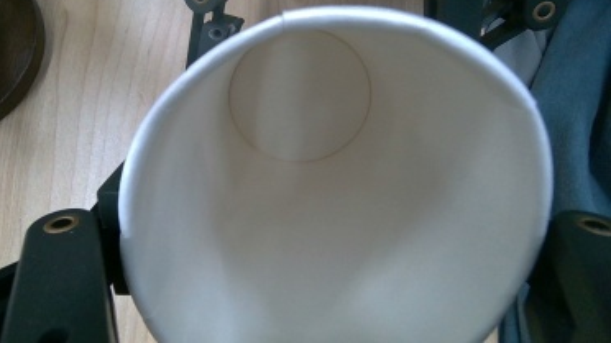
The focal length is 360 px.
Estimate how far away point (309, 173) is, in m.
0.139
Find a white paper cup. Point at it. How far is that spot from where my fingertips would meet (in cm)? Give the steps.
Where the fingertips would meet: pixel (294, 152), depth ≈ 11.2 cm
White paper cup: pixel (335, 181), depth ≈ 12.9 cm
Forward = object depth - fingertip depth = 12.9 - 11.2 = 1.7 cm
Right of the fingertips ≈ 1.6 cm
Down from the fingertips ≈ 1.1 cm
Straight-line distance = sqrt(forward^2 + right^2 + down^2) = sqrt(1.7^2 + 1.6^2 + 1.1^2) = 2.6 cm
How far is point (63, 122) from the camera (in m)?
0.185
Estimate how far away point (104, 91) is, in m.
0.191
